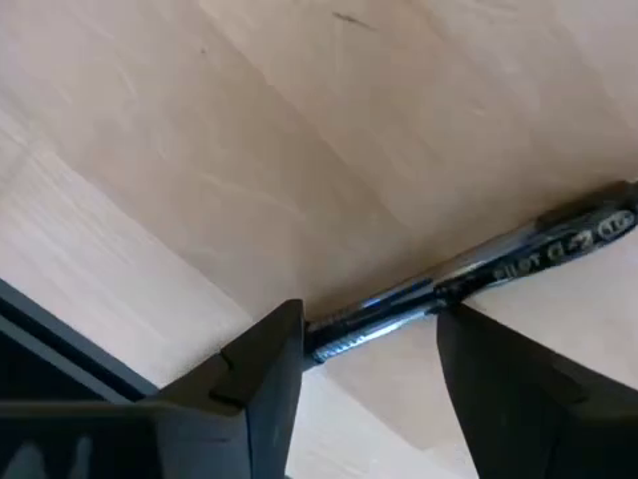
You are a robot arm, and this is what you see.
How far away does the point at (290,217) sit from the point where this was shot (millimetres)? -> about 83 millimetres
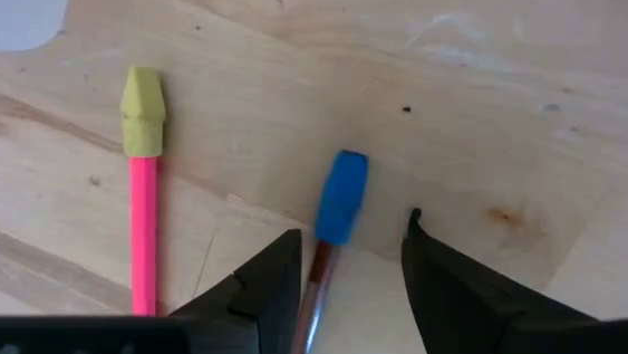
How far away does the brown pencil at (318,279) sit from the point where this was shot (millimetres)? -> about 106 millimetres
